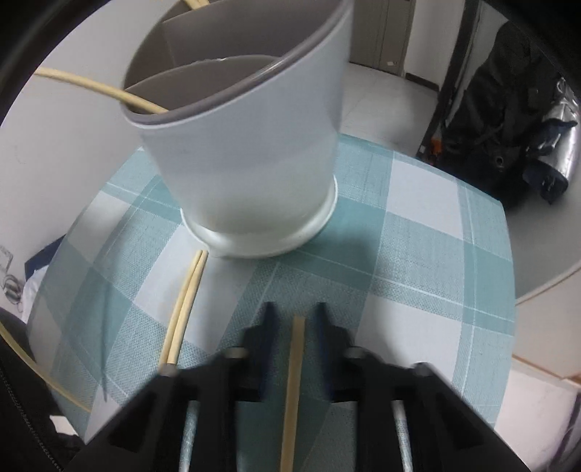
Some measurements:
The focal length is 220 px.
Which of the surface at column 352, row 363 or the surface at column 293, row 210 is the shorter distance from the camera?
The surface at column 352, row 363.

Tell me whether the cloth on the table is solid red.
No, it isn't.

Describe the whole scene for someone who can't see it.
A dark gripper points down at a surface covered with a teal and white checked cloth, where several thin wooden sticks lie. A pale container with a grey rim stands behind them, with more sticks poking out of it. Beyond the table there is a light floor and some dark, crumpled material on the right.

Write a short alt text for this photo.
A gripper reaches over a checked cloth with thin wooden sticks lying near a pale container.

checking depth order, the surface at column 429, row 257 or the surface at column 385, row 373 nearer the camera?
The surface at column 385, row 373.

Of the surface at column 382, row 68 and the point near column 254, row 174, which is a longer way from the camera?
The surface at column 382, row 68.

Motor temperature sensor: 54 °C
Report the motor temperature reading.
The motor temperature reads 54 °C.

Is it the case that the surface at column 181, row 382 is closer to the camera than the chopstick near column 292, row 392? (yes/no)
Yes.

